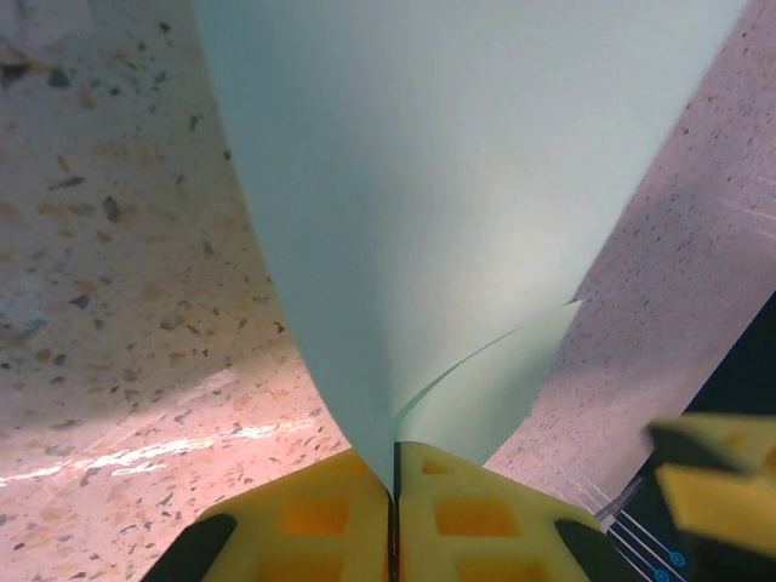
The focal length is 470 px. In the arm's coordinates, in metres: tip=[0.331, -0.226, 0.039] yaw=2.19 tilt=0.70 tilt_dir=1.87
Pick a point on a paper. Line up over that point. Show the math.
Paper: pixel (440, 157)
Where the gripper would land: (368, 433)
Error right in the picture ≈ 0.030 m
Error up in the picture ≈ 0.047 m
Picture right, in the arm's axes = (cos(yaw), sin(yaw)) = (cos(2.19), sin(2.19)) = (-0.580, 0.814)
Picture up, in the arm's axes = (-sin(yaw), cos(yaw)) = (-0.814, -0.580)
Move = error right × picture right + error up × picture up = 0.030 × (-0.580, 0.814) + 0.047 × (-0.814, -0.580) = (-0.056, -0.003) m
Goal = tip + move = (0.331, -0.226) + (-0.056, -0.003) = (0.275, -0.229) m
Distance to move = √((-0.056)² + (-0.003)²) = 0.056 m
Lined up before moving (within 0.02 m)? 0.056 ≥ 0.02, so no
